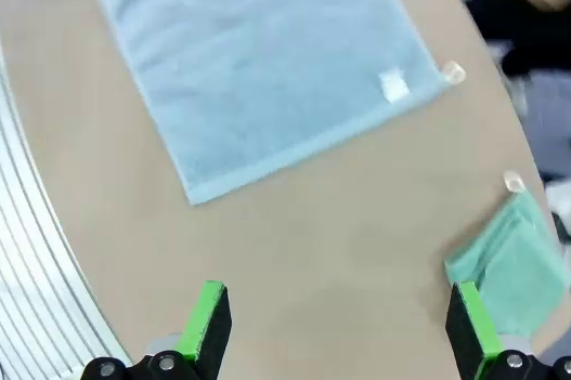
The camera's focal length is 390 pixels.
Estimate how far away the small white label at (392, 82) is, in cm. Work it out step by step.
Actual size ≈ 3.9 cm
Endpoints: (388, 70), (399, 100)
Size in the image = √((399 − 388)² + (100 − 70)²) = 32 px
Distance = focal length × actual size / size in the image = 390 × 3.9 / 32 = 47.5 cm
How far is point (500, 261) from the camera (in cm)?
47.9
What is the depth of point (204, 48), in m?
0.419
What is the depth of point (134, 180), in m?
0.406
